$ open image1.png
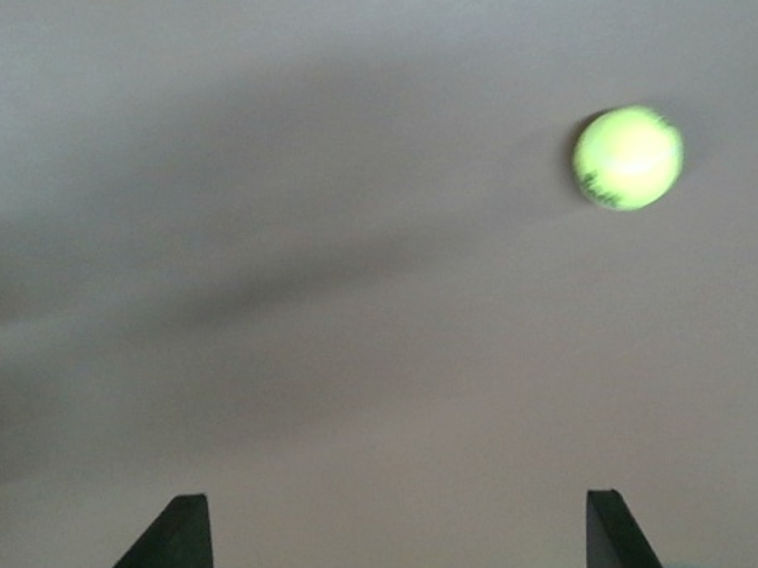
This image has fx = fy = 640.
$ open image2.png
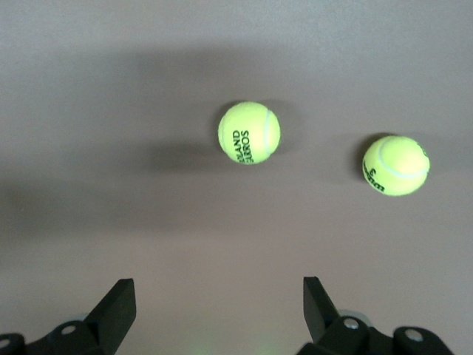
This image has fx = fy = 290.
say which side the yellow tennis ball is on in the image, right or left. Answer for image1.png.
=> right
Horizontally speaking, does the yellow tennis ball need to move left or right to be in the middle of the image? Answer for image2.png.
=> left
